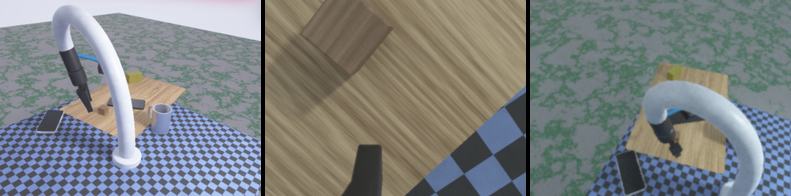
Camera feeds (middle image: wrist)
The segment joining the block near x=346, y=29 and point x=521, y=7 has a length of 0.098 m.
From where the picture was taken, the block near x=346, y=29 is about 0.160 m away.
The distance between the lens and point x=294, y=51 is 0.194 m.
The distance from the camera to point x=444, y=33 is 0.190 m.
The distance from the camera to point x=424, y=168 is 0.204 m.
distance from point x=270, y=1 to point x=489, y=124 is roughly 0.145 m
